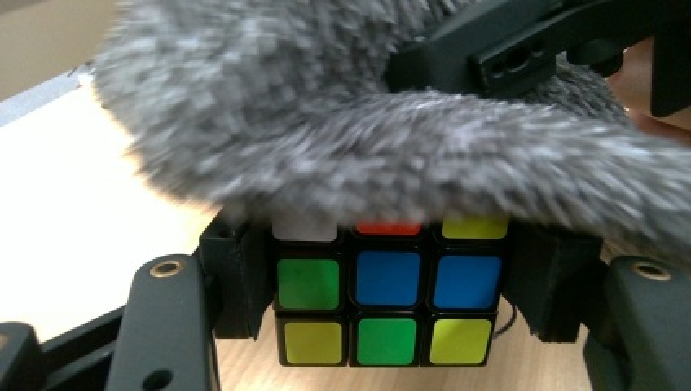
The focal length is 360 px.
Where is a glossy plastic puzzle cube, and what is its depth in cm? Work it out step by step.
Location: (388, 295)
Endpoints: (276, 295), (499, 291)
Size in pixels = √((499 − 276)² + (295 − 291)²) = 223 px
Physical size ≈ 5.9 cm
Distance = focal length × physical size ÷ size in pixels = 360 × 5.9 ÷ 223 = 9.5 cm
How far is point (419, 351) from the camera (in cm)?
10.1
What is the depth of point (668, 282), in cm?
6.3
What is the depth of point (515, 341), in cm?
16.5
